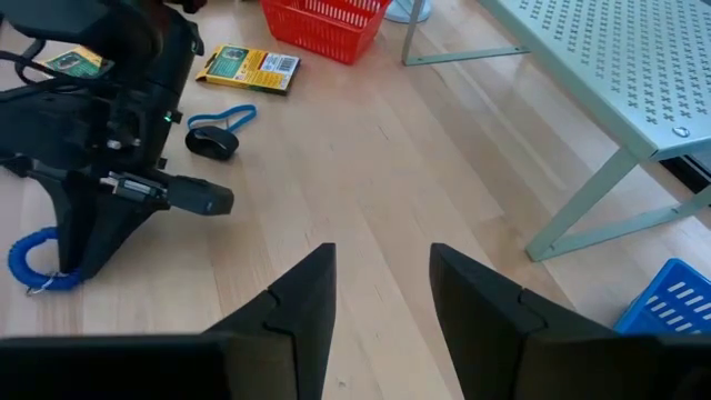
fingertips to the red basket at (329,27) (millimeters) = 413
claw tip to the blue basket at (670,310) distance (millimeters) = 328
